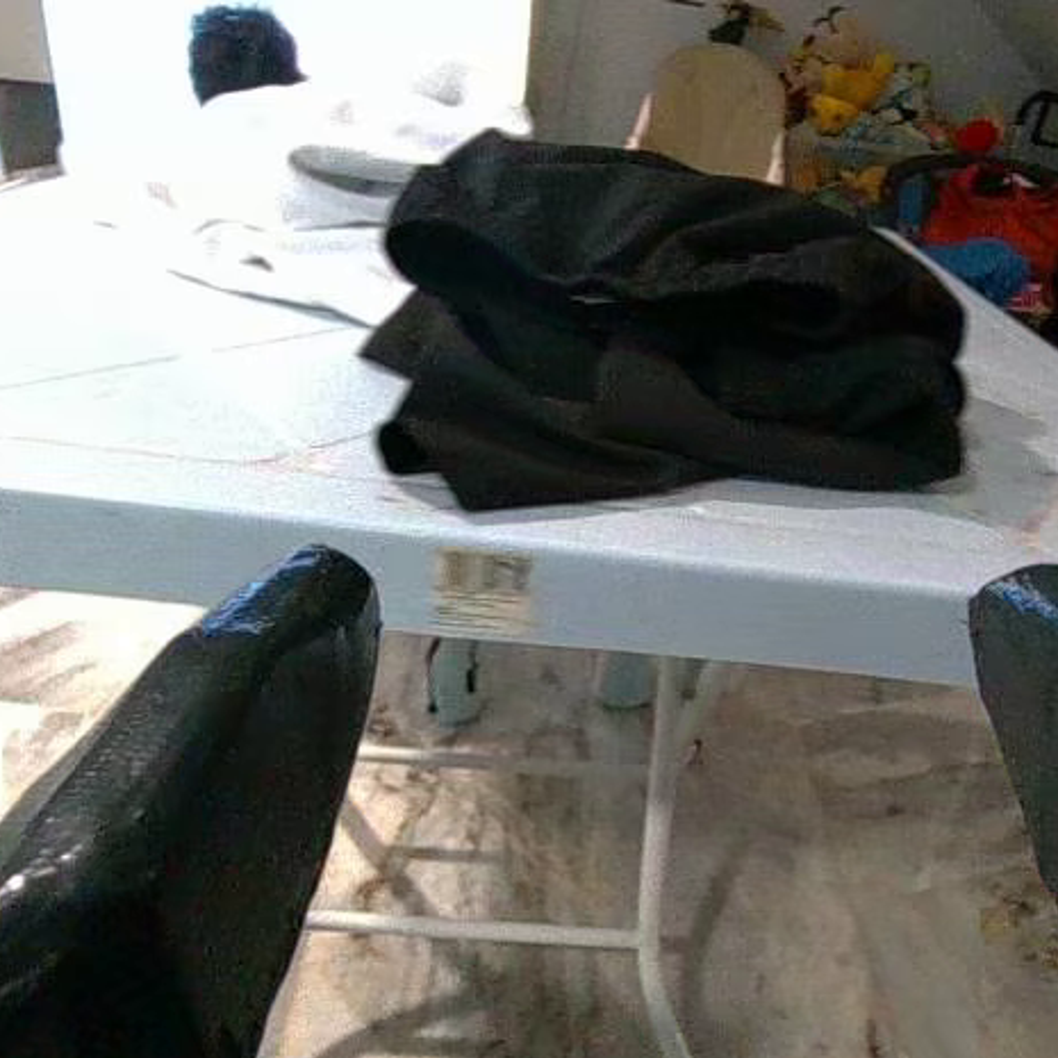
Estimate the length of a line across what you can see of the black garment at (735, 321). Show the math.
Actual span: about 28.1 cm
Edges: (385, 321), (963, 321)
Apparent span = 963 - 385 = 578 px
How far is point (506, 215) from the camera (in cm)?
38.9
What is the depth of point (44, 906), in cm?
5.4
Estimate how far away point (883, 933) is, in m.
1.09
